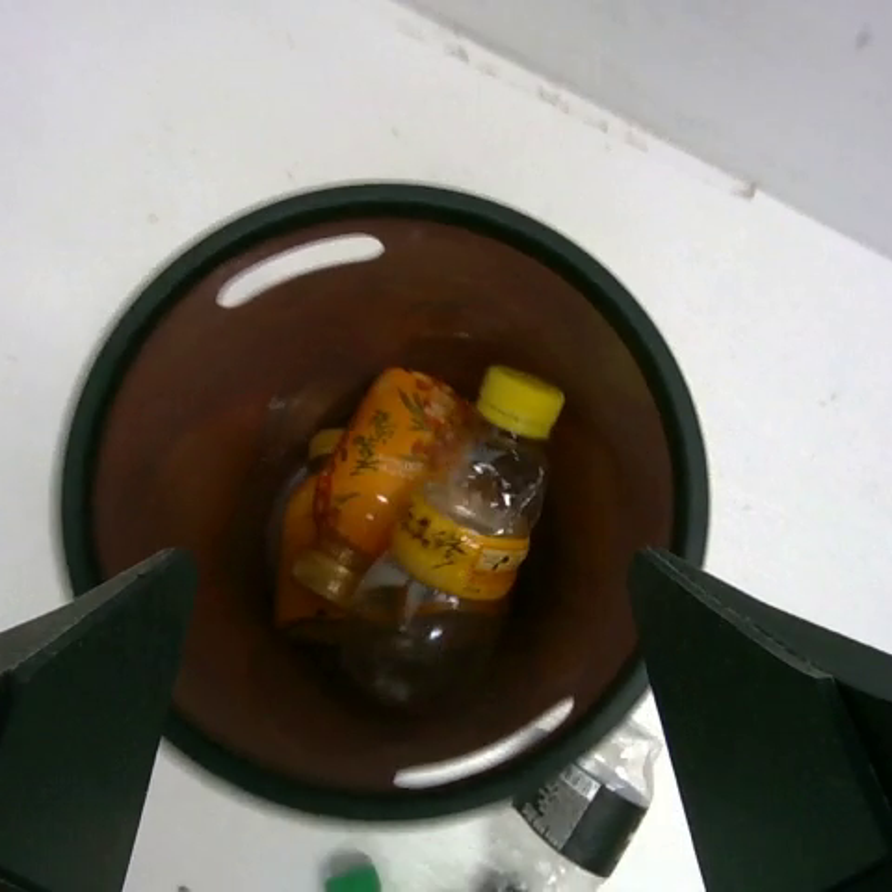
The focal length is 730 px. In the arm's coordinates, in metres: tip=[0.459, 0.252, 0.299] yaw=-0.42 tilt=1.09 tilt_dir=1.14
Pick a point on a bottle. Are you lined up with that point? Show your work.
Bottle: pixel (432, 603)
Spot straight below the gripper: (402, 600)
Offset right in the picture ≈ 0.012 m
Offset up in the picture ≈ 0.000 m
Picture right, in the arm's axes = (cos(yaw), sin(yaw)) = (cos(-0.42), sin(-0.42)) = (0.913, -0.408)
Picture up, in the arm's axes = (-sin(yaw), cos(yaw)) = (0.408, 0.913)
Move = offset right × picture right + offset up × picture up = 0.012 × (0.913, -0.408) + 0.000 × (0.408, 0.913) = (0.011, -0.005) m
Goal = tip + move = (0.459, 0.252) + (0.011, -0.005) = (0.470, 0.247) m
Length of the move = √(0.011² + (-0.005)²) = 0.012 m
Lined up (within 0.02 m)? 0.012 < 0.02, so yes
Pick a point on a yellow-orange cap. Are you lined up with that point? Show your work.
Yellow-orange cap: pixel (523, 404)
Spot straight below the gripper: (402, 600)
Offset right in the picture ≈ 0.049 m
Offset up in the picture ≈ 0.078 m
Picture right, in the arm's axes = (cos(yaw), sin(yaw)) = (cos(-0.42), sin(-0.42)) = (0.913, -0.408)
Picture up, in the arm's axes = (-sin(yaw), cos(yaw)) = (0.408, 0.913)
Move = offset right × picture right + offset up × picture up = 0.049 × (0.913, -0.408) + 0.078 × (0.408, 0.913) = (0.077, 0.051) m
Goal = tip + move = (0.459, 0.252) + (0.077, 0.051) = (0.536, 0.303) m
Length of the move = √(0.077² + 0.051²) = 0.092 m
Lined up (within 0.02 m)? 0.092 ≥ 0.02, so no
